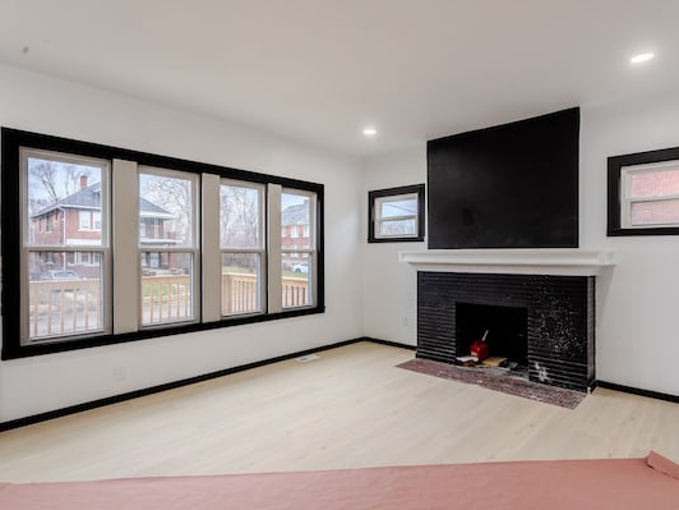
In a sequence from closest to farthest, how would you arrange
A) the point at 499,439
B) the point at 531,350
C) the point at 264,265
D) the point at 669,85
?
the point at 499,439
the point at 669,85
the point at 531,350
the point at 264,265

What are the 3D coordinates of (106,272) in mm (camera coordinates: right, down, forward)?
(-2016, 157, 3579)

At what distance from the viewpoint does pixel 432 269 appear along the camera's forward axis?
4.76 m

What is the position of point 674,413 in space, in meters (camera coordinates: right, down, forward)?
(2.72, 1.28, 3.13)

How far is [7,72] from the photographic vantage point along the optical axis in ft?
10.1

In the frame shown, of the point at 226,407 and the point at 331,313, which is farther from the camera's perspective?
the point at 331,313

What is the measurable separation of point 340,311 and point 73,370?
3142mm

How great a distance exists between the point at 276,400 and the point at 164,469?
123cm

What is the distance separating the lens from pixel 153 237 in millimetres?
3894

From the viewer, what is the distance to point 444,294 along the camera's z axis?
467 cm

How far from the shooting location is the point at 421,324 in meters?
4.90

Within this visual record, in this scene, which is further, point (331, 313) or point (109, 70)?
point (331, 313)

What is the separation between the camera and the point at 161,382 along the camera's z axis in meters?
3.84

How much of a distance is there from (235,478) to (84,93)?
3199 mm

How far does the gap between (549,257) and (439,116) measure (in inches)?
69.9

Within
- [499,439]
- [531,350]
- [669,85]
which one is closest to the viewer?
[499,439]

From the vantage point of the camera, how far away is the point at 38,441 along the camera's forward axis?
9.30 feet

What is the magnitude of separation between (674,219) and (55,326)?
530 cm

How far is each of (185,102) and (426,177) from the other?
113 inches

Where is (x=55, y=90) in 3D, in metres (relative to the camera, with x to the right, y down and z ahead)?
(-2.23, -1.29, 3.28)

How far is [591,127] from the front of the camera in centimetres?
380

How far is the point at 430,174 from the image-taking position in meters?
4.98

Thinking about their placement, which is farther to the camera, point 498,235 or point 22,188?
point 498,235
